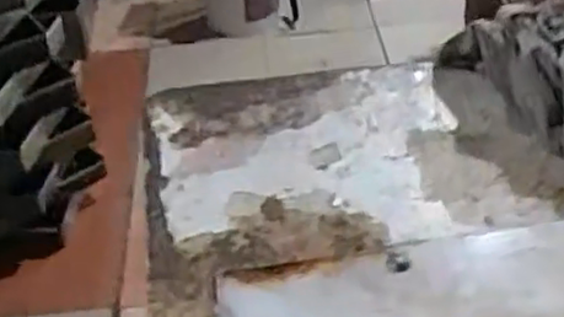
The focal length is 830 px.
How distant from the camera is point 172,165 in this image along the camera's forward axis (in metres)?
0.900

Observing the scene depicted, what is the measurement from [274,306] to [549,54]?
0.425 metres

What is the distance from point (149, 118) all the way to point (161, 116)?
0.015m

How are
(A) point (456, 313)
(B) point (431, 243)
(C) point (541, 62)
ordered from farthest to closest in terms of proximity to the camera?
(C) point (541, 62) → (B) point (431, 243) → (A) point (456, 313)

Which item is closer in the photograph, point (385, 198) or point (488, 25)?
point (385, 198)

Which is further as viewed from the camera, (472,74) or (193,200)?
(472,74)

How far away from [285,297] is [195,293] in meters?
0.084

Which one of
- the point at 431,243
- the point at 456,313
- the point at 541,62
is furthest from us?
the point at 541,62

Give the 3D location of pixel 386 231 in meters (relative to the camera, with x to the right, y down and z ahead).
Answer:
(0.103, 0.072, 0.819)

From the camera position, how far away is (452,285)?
0.752 meters

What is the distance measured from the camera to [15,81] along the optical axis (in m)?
1.923

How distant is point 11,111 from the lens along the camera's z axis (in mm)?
1955

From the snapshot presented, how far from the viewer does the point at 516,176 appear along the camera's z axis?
2.863ft

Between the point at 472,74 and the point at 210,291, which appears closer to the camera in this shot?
the point at 210,291

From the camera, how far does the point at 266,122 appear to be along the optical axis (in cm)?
95.1

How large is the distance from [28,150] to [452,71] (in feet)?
4.142

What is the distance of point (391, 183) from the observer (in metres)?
0.869

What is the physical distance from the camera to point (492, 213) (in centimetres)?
83.3

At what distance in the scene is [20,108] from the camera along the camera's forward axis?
77.63 inches

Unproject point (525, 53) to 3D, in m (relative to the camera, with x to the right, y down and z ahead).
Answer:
(0.275, -0.119, 0.924)

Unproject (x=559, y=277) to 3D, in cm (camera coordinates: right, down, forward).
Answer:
(25.2, 10.7, 75.7)

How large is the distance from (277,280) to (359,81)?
32.1cm

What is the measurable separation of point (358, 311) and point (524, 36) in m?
0.395
